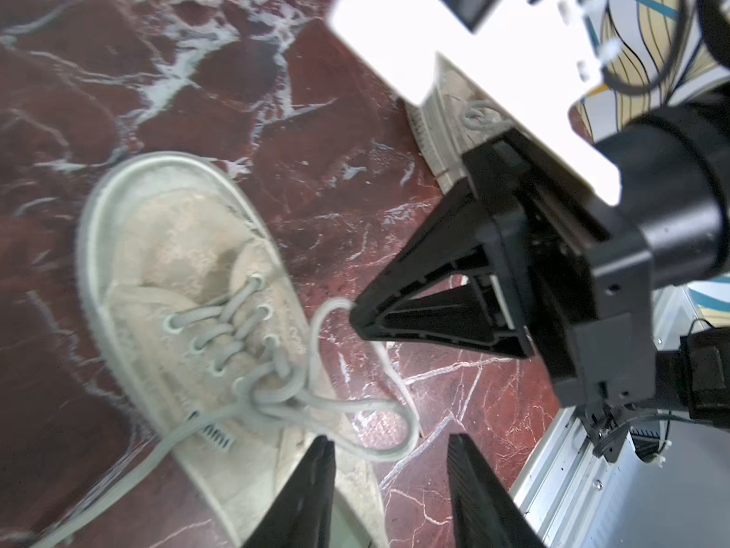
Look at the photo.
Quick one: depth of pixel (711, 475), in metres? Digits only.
0.410
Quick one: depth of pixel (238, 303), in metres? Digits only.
0.162
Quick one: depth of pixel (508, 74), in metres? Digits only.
0.075
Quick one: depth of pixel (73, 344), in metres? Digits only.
0.177
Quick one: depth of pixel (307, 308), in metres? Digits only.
0.232
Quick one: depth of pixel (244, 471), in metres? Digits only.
0.136
